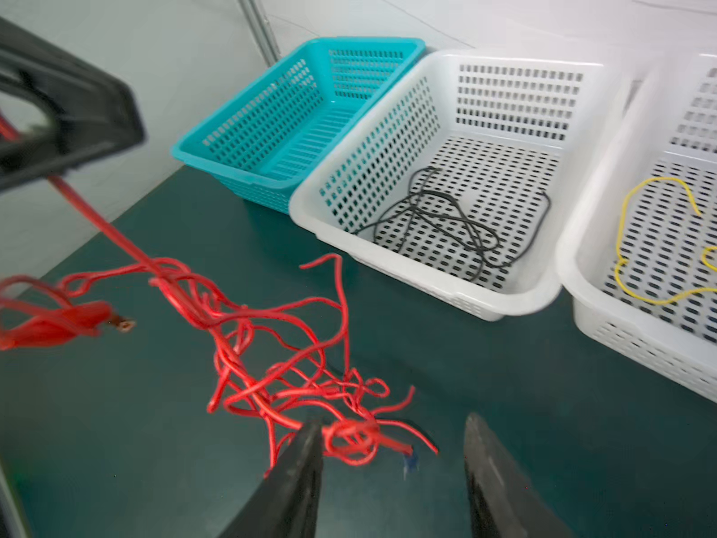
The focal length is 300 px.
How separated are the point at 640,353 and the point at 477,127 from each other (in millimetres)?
360

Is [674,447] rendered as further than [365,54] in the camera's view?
No

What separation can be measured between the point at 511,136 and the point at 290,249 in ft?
1.183

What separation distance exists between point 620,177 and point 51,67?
14.13 inches

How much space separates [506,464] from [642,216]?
0.378 meters

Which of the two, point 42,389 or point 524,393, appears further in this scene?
point 42,389

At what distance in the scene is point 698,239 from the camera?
0.271 meters

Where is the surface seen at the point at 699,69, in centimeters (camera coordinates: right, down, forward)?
(37.1, -20.4, 28.1)

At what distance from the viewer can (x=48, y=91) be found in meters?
0.076

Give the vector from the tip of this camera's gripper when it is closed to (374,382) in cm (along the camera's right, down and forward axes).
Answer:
(0.8, 5.8, 20.7)

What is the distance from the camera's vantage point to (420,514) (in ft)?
0.778

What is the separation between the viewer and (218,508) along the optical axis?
0.939 ft

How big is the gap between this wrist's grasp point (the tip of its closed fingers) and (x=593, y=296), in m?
0.167

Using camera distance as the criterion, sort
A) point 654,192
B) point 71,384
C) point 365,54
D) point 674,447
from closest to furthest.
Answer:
point 674,447, point 654,192, point 71,384, point 365,54

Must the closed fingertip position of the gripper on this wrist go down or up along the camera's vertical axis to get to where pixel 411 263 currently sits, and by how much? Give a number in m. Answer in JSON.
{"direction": "up", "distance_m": 0.052}

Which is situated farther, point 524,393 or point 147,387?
point 147,387

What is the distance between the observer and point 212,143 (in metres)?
0.500

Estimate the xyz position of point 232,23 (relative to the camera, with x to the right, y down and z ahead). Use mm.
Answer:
(-266, -495, 669)

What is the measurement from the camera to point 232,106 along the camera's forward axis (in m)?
0.509

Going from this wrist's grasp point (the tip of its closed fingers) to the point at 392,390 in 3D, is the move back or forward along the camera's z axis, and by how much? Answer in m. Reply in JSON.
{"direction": "forward", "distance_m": 0.198}

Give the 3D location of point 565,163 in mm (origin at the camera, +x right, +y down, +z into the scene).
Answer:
(279, -132, 373)

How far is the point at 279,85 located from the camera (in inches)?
22.06

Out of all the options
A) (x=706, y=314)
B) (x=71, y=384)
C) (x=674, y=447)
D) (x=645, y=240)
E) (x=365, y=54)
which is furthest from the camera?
(x=365, y=54)

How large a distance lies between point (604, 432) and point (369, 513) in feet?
0.649

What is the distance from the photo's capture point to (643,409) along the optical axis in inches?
8.82

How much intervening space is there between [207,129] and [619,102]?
541 mm

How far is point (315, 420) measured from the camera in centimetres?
9.3
